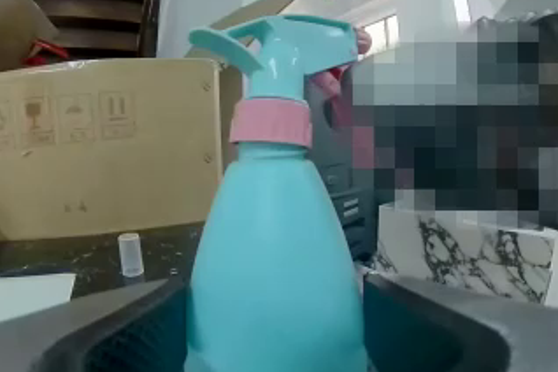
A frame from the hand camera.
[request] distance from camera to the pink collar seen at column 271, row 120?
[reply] Approximately 81 millimeters.
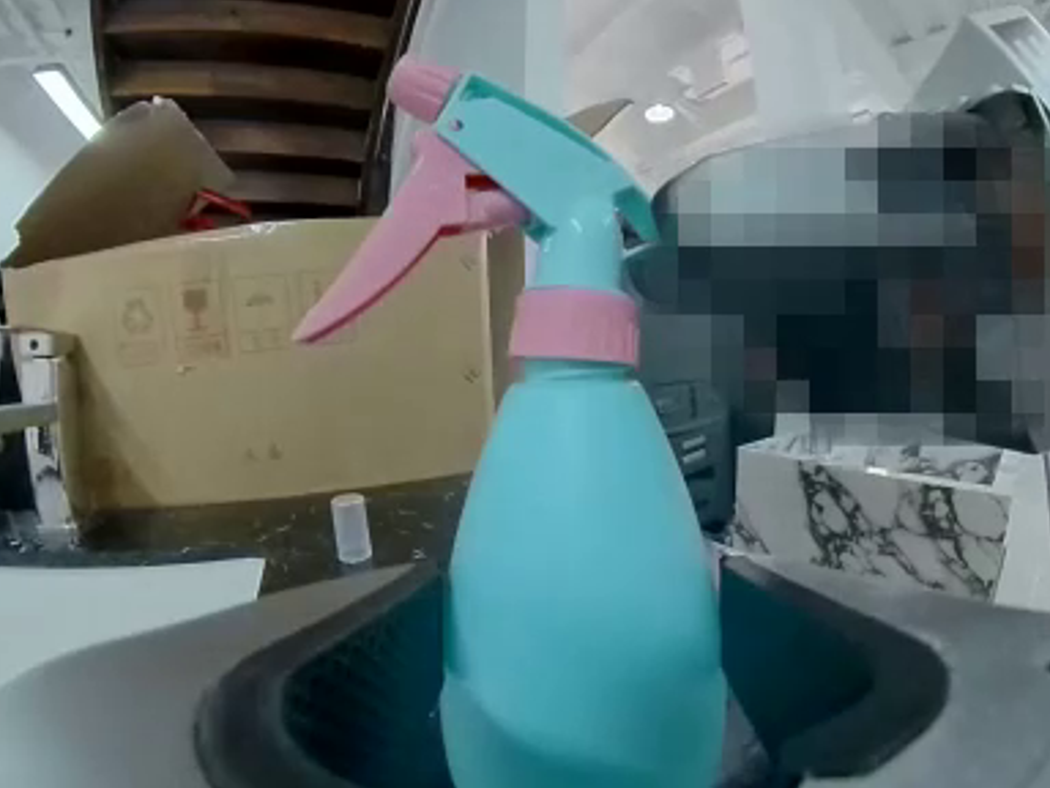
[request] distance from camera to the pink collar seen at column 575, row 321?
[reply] Approximately 80 millimeters.
